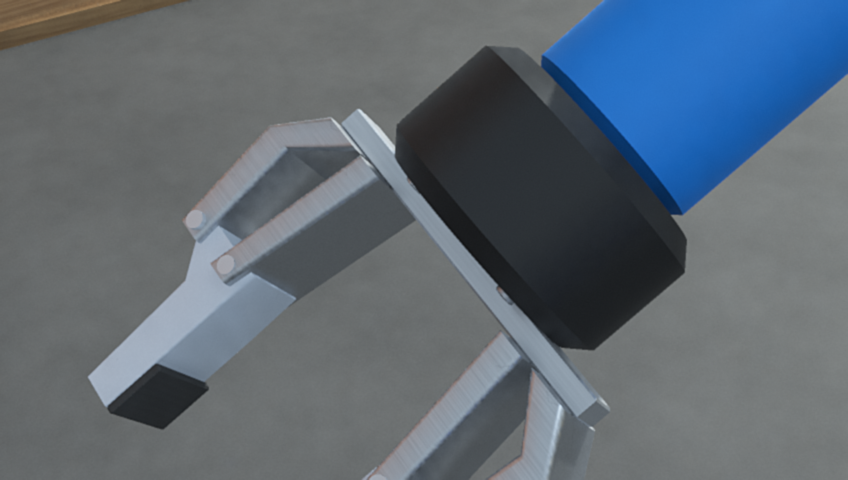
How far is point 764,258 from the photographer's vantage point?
52.0 cm

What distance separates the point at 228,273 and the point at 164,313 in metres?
0.020

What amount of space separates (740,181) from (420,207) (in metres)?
0.312

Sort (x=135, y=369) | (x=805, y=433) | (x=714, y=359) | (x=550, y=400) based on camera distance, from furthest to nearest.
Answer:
1. (x=714, y=359)
2. (x=805, y=433)
3. (x=135, y=369)
4. (x=550, y=400)

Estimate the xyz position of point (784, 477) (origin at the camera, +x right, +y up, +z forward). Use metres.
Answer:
(0.116, -0.077, 0.420)

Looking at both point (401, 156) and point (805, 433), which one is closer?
point (401, 156)

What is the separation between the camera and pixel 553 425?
0.256 meters

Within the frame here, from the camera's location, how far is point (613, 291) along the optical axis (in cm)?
26.4

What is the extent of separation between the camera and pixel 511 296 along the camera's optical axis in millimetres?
261

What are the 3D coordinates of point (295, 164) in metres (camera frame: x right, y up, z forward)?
(-0.030, 0.018, 0.305)

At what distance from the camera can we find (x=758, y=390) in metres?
0.455

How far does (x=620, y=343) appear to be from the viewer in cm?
47.9

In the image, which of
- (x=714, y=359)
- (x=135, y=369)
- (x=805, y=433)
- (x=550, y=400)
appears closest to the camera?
(x=550, y=400)

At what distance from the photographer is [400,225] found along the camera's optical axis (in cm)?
30.9

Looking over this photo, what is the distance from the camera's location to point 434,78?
65.8 cm

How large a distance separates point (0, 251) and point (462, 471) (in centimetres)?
32.4

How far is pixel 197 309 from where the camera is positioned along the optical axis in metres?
0.297

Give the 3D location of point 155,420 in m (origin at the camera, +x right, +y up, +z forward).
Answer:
(-0.064, -0.043, 0.311)

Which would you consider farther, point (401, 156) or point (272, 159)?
point (272, 159)

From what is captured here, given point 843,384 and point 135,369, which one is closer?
point 135,369

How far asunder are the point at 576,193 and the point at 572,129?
0.013m

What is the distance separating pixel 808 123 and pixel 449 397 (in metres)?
0.394

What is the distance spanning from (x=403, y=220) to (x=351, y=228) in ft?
0.048
